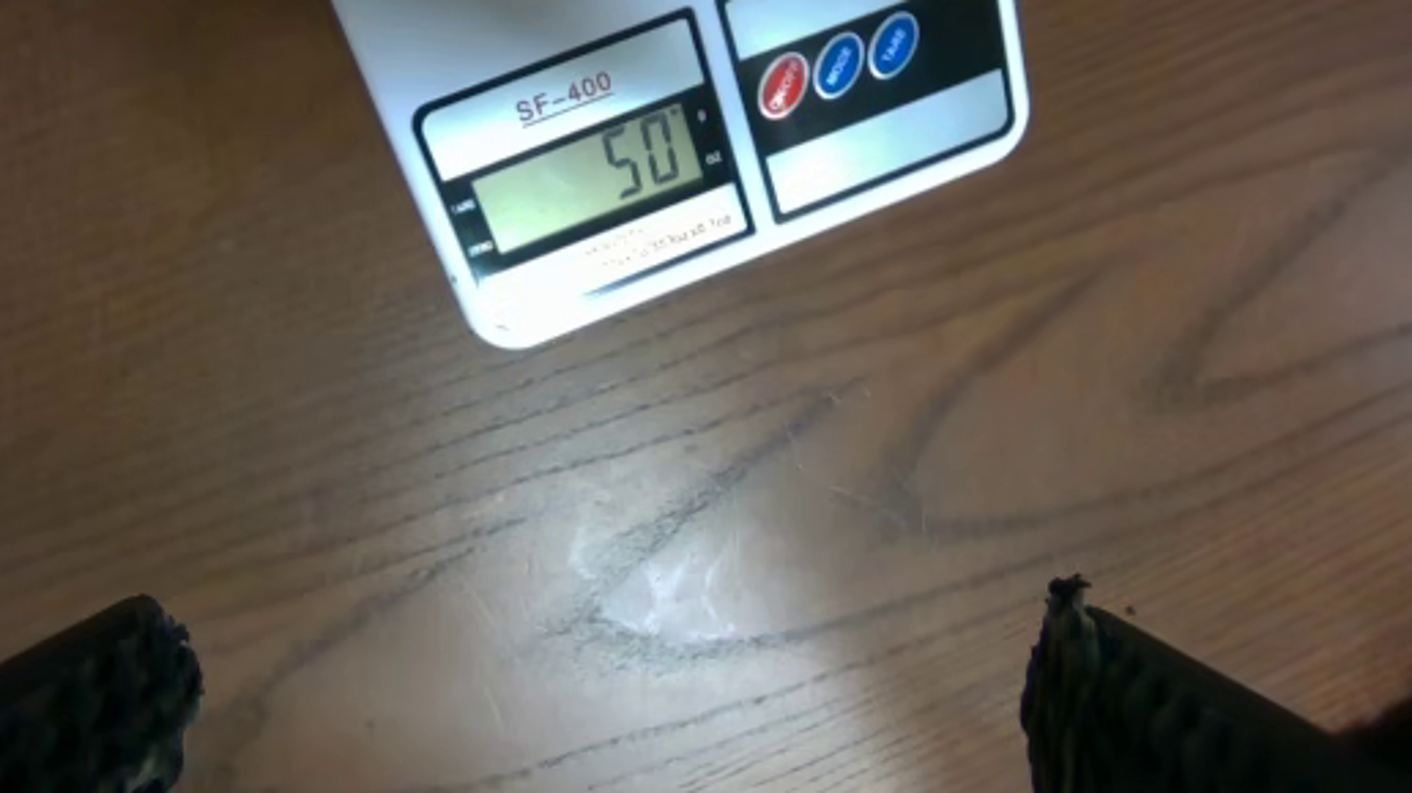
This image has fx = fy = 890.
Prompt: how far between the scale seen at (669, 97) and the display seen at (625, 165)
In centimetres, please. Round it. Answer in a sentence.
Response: Between the scale seen at (669, 97) and the display seen at (625, 165), the distance is 2 cm.

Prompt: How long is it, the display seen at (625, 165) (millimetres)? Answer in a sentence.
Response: The maximum extent of the display seen at (625, 165) is roughly 51 mm.

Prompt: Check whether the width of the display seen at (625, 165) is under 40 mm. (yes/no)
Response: yes

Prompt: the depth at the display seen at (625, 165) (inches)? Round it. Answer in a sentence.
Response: Seen from the camera, the display seen at (625, 165) lies at a depth of 8 in.

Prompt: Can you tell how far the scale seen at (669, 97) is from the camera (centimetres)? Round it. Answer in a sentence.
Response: Relative to the camera, the scale seen at (669, 97) sits at a depth of 20 cm.

